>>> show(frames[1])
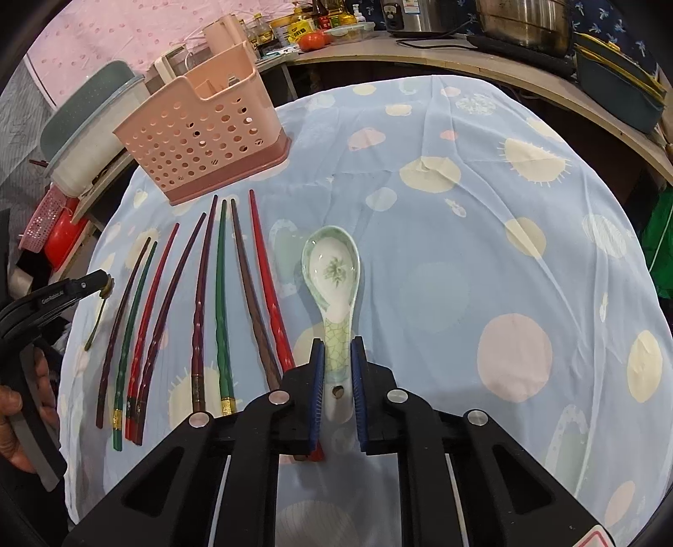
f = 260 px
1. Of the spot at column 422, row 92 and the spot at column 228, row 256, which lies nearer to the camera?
It's the spot at column 228, row 256.
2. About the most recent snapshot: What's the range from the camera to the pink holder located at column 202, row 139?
Depth: 8.7 inches.
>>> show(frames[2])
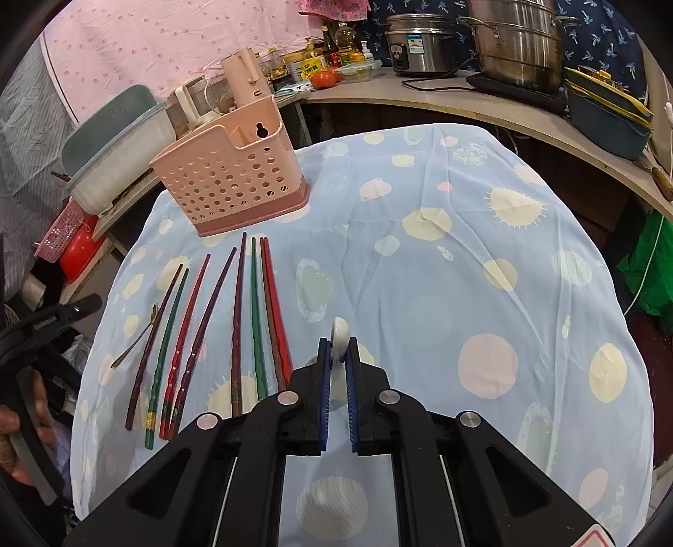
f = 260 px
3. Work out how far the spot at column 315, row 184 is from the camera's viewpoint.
About 13.9 inches from the camera.
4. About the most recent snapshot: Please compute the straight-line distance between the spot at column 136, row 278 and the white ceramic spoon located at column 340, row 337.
Approximately 16.5 inches.
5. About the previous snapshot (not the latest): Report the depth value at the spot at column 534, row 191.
I'd say 6.1 inches.
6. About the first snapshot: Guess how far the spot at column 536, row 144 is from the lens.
Maybe 6.9 inches.
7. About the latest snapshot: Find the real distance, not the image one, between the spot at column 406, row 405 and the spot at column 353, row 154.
15.4 inches
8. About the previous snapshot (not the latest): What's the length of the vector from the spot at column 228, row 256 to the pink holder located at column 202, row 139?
Estimated: 5.6 inches.
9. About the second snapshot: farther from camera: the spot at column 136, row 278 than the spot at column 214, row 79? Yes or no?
no
